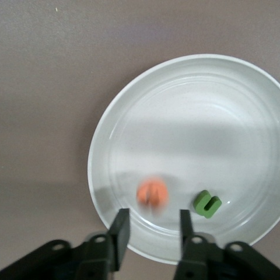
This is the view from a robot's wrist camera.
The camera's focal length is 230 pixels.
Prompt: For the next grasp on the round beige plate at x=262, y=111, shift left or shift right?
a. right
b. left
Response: a

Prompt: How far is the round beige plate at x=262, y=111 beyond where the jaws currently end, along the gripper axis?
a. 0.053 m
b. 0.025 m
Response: a

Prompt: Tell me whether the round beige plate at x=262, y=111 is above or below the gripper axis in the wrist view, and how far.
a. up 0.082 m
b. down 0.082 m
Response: a

